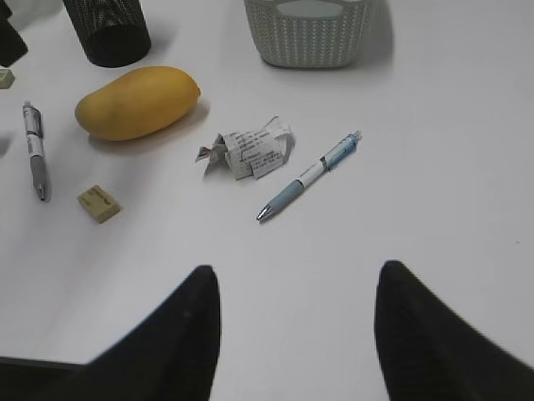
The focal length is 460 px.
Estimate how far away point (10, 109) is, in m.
0.496
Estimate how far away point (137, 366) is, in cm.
7.5
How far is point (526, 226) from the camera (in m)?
0.401
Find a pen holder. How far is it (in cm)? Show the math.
Pixel: (109, 29)
Opposite edges: (77, 33), (142, 15)
Size in pixels = √((142 − 77)² + (33 − 15)²) = 67 px
Actual size ≈ 7.4 cm
Depth = focal length × actual size ÷ size in pixels = 460 × 7.4 ÷ 67 = 50.8 cm
